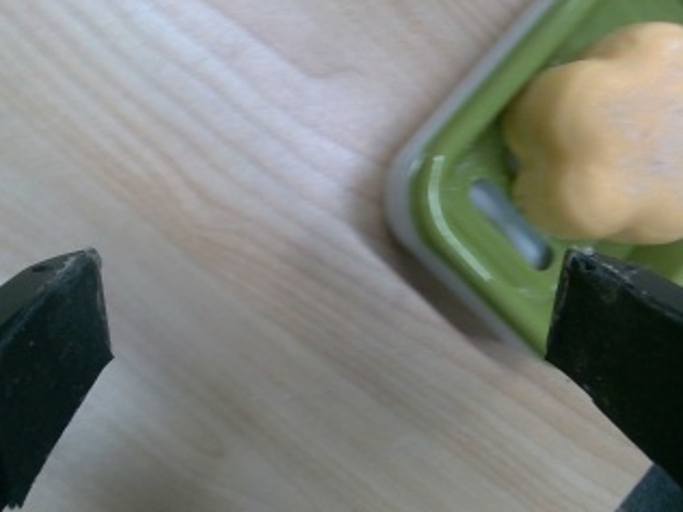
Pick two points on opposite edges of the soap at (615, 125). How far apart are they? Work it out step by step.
Real span ~ 6.1 cm
Endpoints: (578, 59), (681, 239)
Span in pixels = sqrt((681 - 578)**2 + (239 - 59)**2) = 207 px
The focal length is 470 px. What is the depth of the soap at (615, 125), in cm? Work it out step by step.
Distance from the camera = focal length * real span / span in pixels = 470 * 6.1 / 207 = 13.9 cm
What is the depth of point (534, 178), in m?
0.143
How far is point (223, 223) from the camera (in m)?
0.157
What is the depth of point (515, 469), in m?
0.185
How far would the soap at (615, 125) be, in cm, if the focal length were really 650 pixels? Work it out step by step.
Distance from the camera = focal length * real span / span in pixels = 650 * 6.1 / 207 = 19.2 cm
